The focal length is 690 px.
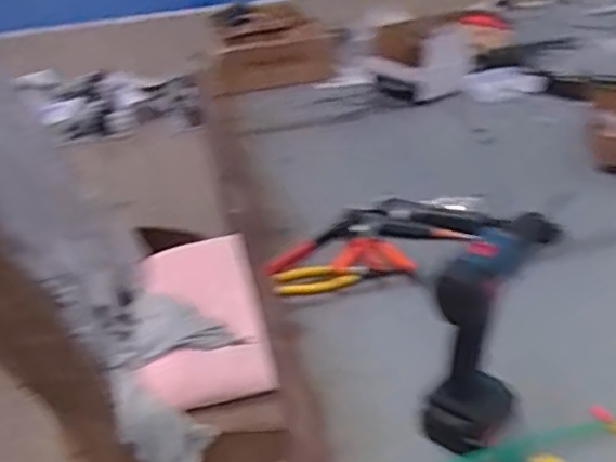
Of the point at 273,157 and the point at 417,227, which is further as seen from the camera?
the point at 273,157

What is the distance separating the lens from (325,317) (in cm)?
86.1

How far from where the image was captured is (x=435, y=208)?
3.286 feet

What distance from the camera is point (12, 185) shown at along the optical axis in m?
0.971

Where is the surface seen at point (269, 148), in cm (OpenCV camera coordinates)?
(-6.9, -14.6, 125.5)

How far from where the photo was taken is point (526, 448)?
0.639m

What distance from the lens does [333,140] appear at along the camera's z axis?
1299mm

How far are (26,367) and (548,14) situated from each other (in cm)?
167.0

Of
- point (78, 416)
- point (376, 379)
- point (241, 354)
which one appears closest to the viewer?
point (376, 379)

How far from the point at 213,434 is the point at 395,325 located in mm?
313

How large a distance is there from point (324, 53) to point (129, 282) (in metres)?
0.750

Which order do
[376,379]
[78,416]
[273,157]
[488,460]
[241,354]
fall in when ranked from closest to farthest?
1. [488,460]
2. [376,379]
3. [78,416]
4. [241,354]
5. [273,157]

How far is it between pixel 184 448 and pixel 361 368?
31.2cm

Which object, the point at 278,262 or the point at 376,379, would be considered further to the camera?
the point at 278,262

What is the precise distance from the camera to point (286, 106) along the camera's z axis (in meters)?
1.471

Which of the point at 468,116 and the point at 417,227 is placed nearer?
the point at 417,227

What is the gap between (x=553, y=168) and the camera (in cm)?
116.3

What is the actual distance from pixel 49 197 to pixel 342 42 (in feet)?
2.895

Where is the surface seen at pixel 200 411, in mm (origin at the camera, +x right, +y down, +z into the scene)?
(-149, 254, 958)

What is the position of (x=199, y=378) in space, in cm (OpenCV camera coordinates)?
(-15.4, 21.1, 98.1)

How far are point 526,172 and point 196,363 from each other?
2.095 ft

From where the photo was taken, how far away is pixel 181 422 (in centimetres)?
95.1

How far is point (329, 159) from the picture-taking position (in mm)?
1255
